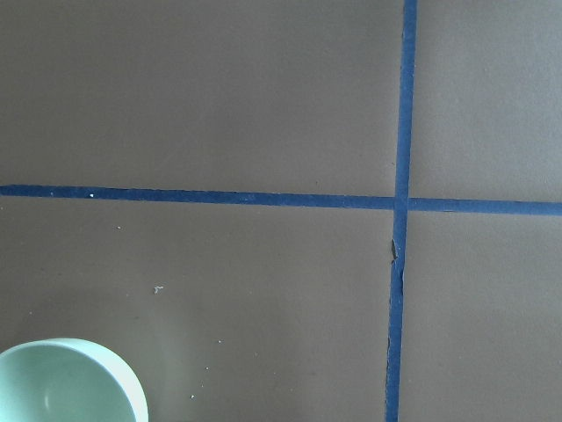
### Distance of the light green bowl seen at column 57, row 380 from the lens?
33.2 cm

